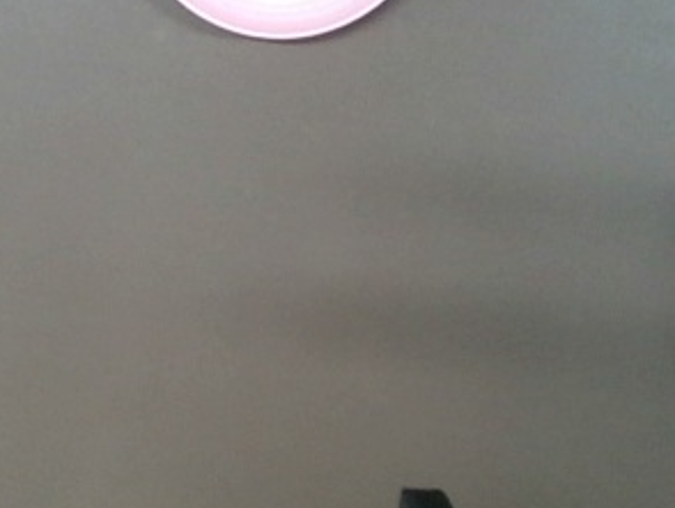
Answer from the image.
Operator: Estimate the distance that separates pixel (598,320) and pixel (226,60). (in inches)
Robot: Roughly 12.4 inches
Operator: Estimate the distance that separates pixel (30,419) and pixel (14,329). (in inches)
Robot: Roughly 2.7 inches
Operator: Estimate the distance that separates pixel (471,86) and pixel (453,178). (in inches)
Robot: Roughly 2.5 inches
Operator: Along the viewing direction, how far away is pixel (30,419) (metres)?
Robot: Roughly 0.628 metres
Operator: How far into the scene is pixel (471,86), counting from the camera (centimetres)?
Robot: Roughly 60.6 centimetres
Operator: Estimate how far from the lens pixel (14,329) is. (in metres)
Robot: Roughly 0.610 metres
